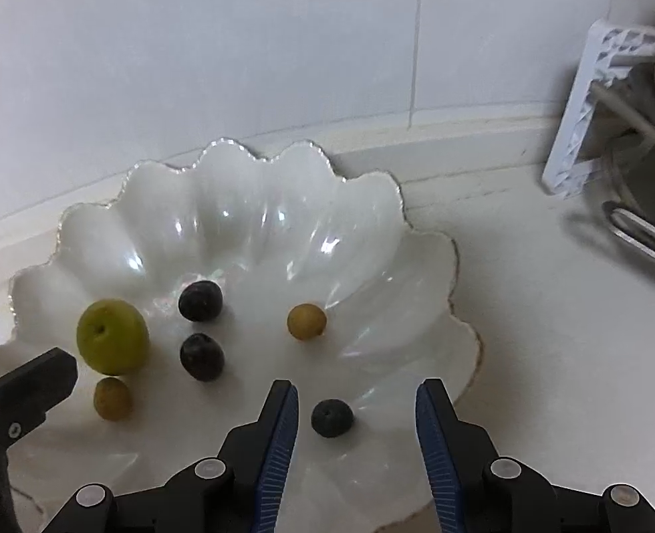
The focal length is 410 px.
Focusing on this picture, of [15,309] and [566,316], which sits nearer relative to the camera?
[15,309]

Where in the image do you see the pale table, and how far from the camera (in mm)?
(585, 356), 237 mm

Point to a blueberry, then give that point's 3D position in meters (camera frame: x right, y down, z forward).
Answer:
[333,417], at (0.002, 0.080, 0.208)

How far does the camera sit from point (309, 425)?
21.9 cm

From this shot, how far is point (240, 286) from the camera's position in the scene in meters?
0.28

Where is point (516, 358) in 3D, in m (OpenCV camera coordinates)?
(0.123, 0.059, 0.243)

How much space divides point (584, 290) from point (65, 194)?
0.42 metres

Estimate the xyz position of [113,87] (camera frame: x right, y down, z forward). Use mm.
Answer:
(-149, -123, 239)

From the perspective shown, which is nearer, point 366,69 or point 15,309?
point 15,309

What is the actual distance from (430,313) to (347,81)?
0.18 meters

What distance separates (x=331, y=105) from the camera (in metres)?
0.29

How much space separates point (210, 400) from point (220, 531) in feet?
0.59

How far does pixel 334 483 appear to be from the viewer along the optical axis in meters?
0.19

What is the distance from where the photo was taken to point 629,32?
197mm

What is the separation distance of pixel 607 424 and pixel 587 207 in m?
0.21

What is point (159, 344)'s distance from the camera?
10.14 inches

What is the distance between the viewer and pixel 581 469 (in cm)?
19.1

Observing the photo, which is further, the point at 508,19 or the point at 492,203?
the point at 492,203

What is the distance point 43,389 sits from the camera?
106mm
